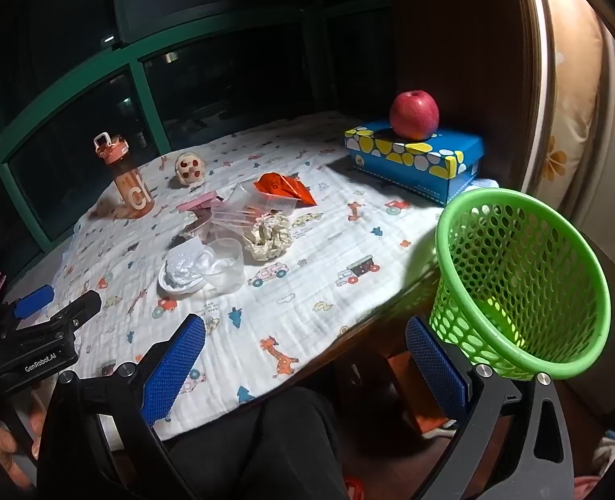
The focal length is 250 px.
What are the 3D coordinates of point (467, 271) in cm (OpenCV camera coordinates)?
(27.2, 3.7, 36.0)

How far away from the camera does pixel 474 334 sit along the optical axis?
179mm

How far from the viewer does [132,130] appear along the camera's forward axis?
578mm

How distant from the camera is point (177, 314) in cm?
29.0

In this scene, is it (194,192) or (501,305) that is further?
(194,192)

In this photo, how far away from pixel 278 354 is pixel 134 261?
0.352m

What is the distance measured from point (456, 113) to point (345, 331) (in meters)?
0.438

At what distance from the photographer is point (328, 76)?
30.99 inches

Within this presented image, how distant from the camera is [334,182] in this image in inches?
18.13

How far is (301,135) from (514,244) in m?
0.645

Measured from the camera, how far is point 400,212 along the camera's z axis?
1.164 ft

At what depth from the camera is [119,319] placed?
0.964 feet

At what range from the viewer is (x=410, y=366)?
1.434 feet

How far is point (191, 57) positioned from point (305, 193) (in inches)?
24.91

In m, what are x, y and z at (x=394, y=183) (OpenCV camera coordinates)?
(0.158, -0.120, 0.422)

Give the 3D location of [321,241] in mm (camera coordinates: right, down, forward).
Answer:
(19, -12, 347)

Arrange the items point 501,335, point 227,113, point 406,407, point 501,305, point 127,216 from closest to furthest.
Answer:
point 501,335 → point 501,305 → point 406,407 → point 127,216 → point 227,113

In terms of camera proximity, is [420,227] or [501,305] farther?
[501,305]

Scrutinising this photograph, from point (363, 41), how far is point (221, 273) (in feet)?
2.570

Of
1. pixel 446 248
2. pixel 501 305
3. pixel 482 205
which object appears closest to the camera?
pixel 446 248

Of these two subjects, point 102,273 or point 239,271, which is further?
point 102,273

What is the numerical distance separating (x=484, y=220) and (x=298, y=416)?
1.253 feet

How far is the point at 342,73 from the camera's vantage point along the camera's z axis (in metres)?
0.736
